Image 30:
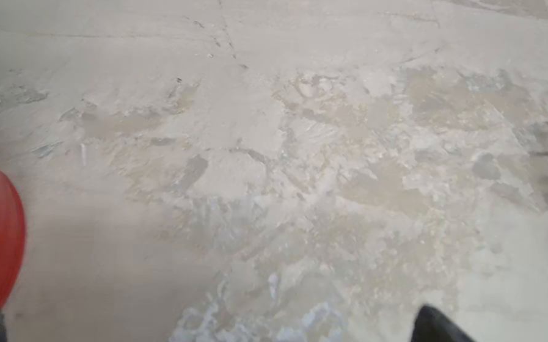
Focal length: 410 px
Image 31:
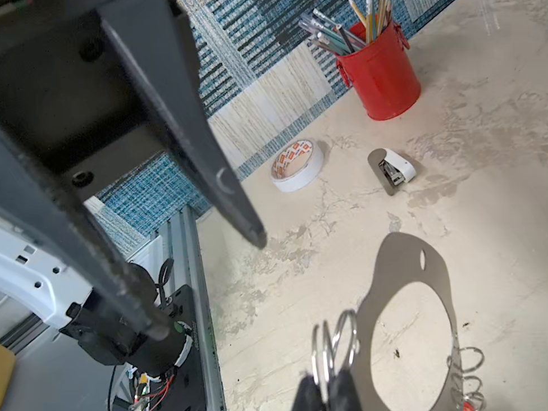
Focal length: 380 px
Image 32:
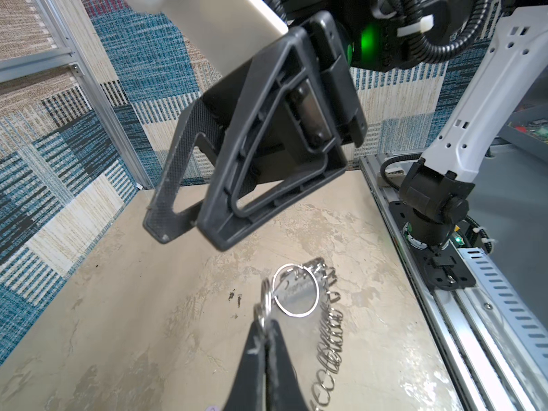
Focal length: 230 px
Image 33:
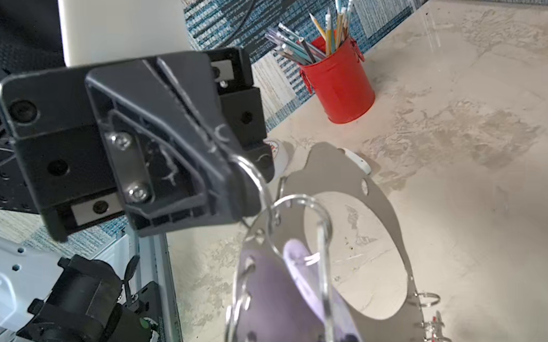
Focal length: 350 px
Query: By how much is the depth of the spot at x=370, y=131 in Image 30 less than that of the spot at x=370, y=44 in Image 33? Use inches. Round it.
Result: 22 inches.
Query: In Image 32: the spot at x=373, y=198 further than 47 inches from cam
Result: No.
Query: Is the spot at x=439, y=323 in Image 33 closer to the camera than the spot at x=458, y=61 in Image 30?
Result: No.
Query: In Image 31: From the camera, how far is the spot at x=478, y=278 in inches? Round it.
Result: Roughly 13 inches.
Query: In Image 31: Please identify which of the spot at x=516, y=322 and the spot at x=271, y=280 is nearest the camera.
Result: The spot at x=516, y=322.
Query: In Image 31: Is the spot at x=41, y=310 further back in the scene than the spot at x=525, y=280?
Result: Yes.
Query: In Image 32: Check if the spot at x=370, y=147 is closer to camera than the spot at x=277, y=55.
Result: No.
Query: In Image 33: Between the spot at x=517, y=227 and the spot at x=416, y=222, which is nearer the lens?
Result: The spot at x=517, y=227.
